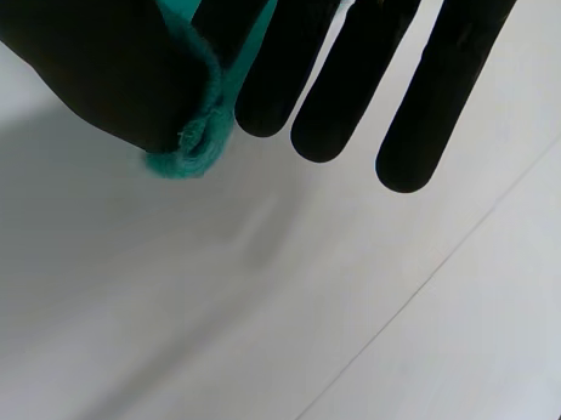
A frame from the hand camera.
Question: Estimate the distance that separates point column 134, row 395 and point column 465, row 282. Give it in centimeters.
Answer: 19.9

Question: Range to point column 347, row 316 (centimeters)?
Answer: 24.1

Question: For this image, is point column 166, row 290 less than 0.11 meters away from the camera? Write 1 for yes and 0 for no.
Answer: 0

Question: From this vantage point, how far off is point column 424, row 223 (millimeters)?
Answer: 276

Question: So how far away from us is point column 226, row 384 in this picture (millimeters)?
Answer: 204

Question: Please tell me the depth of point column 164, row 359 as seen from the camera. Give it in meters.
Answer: 0.190

